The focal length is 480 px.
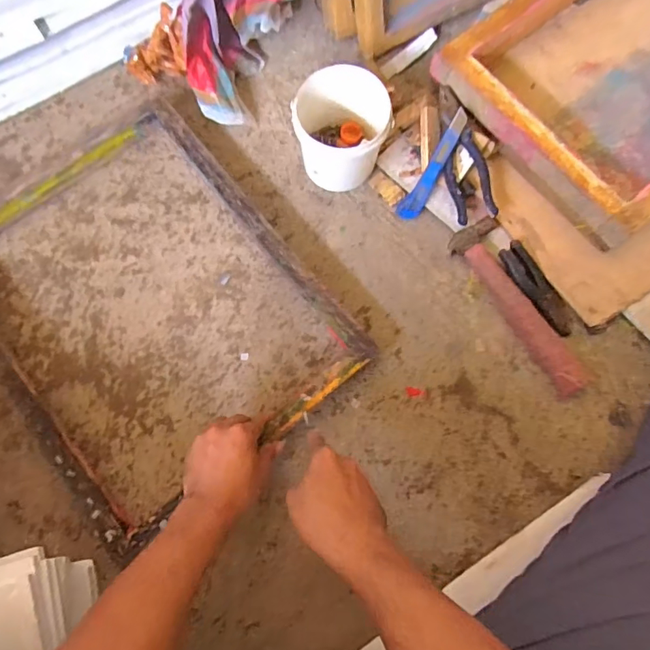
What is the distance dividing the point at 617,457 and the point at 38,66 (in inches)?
36.99

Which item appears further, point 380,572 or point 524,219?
point 524,219

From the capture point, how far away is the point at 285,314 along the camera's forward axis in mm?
665

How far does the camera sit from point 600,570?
46.9cm

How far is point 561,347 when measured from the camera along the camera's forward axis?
0.634 metres

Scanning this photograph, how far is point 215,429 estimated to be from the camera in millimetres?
519

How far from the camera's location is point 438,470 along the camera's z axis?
2.038 ft

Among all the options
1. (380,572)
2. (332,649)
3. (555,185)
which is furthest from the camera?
(555,185)

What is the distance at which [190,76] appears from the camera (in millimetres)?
673

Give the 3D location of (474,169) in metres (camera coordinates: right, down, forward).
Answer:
(0.211, -0.220, 0.678)

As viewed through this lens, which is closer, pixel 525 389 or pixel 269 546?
pixel 269 546

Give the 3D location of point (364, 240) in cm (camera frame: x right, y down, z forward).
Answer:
(5.7, -12.3, 69.8)

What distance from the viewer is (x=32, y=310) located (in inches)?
25.56

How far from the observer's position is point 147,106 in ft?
2.237

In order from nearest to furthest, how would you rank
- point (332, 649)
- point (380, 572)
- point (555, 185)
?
1. point (380, 572)
2. point (332, 649)
3. point (555, 185)

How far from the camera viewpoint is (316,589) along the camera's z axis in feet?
1.874

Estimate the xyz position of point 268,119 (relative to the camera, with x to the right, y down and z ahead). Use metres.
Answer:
(-0.085, -0.310, 0.726)

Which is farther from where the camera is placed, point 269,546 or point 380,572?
point 269,546

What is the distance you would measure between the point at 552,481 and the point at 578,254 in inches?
12.40

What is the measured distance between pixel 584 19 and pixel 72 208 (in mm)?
828

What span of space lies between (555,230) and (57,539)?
76.9cm

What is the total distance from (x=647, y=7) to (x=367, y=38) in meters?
0.455

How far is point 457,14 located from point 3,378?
831 millimetres
